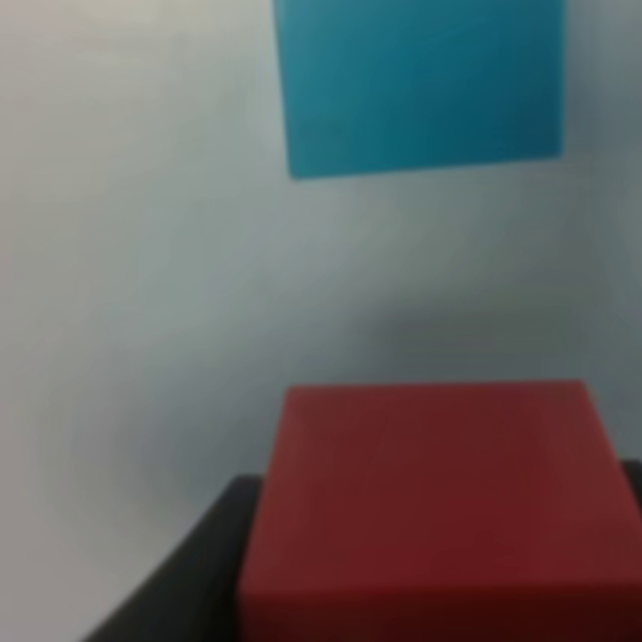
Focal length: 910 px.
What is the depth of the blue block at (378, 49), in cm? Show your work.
True size ≈ 4.0 cm
Opposite edges: (280, 49), (561, 49)
Size in pixels = 561 - 280 = 281 px
Distance = focal length · true size / size in pixels = 910 · 4.0 / 281 = 13.0 cm
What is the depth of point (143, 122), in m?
0.167
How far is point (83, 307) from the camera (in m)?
0.177
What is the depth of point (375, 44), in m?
0.128
